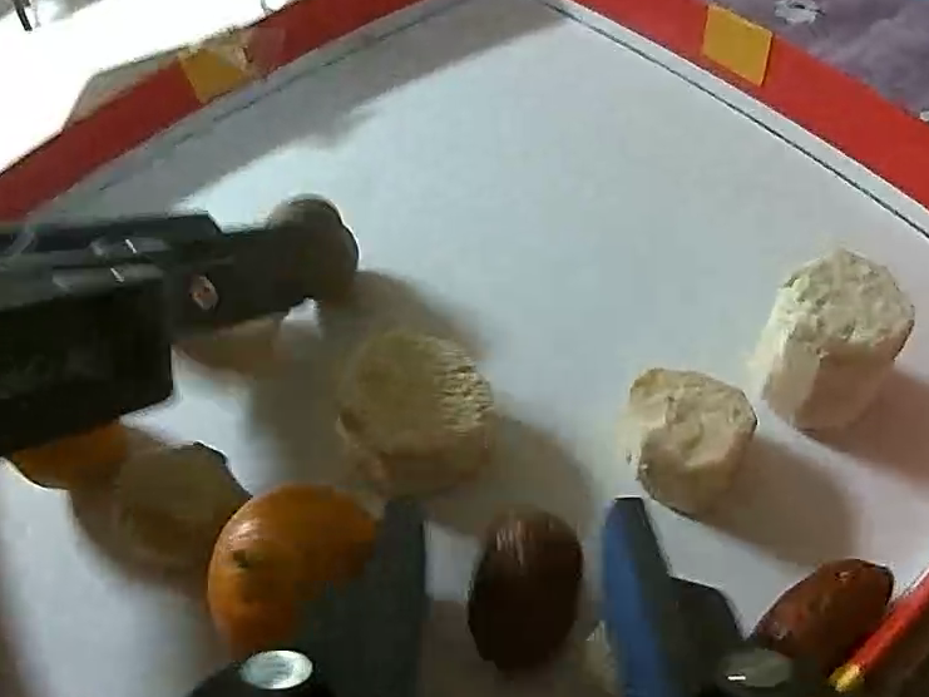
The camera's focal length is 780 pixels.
Question: If a tool sweeps the reddish fruit at pixel (x=828, y=604) rightward in the camera image, does the reddish fruit at pixel (x=828, y=604) get closer to the dark brown date-like fruit at pixel (x=523, y=588)?
Answer: No.

Question: If only the right half of the picture were kept, would the reddish fruit at pixel (x=828, y=604) be cropped out?
Answer: No.

Question: If a tool sweeps the whole orange at pixel (x=288, y=554) leftward in the camera image, does the whole orange at pixel (x=288, y=554) get closer to the dark brown date-like fruit at pixel (x=523, y=588)?
Answer: No.

